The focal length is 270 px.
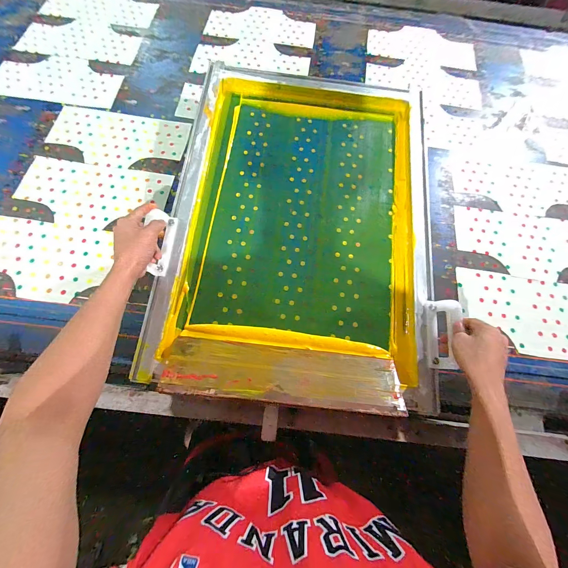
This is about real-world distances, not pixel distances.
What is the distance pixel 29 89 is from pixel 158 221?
65.8cm

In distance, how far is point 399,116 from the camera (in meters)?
0.66

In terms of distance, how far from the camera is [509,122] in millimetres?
748

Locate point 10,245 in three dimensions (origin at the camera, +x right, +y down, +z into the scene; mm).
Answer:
(-566, -80, 554)

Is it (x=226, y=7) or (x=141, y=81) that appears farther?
(x=226, y=7)

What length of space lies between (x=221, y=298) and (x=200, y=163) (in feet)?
1.00

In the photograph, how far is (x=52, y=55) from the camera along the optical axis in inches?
30.16

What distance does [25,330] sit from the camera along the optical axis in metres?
0.52

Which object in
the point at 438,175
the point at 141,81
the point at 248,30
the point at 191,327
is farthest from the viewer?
the point at 248,30

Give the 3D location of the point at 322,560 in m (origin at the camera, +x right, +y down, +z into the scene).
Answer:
(0.035, 0.251, 0.244)

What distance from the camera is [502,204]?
645mm

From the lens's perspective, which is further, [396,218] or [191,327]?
[396,218]

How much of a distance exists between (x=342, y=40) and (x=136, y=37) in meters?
0.63

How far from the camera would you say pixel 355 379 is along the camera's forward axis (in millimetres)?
444

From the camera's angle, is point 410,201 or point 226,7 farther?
point 226,7

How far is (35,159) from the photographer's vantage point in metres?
0.64

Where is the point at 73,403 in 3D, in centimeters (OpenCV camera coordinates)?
(-24.8, 14.1, 31.6)

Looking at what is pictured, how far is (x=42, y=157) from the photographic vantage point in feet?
2.10

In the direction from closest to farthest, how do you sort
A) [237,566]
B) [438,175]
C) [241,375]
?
[237,566] → [241,375] → [438,175]

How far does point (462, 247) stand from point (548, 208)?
262 mm

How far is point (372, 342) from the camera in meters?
0.52

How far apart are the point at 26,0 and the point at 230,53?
2.394 ft

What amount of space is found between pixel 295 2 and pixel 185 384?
48.02 inches
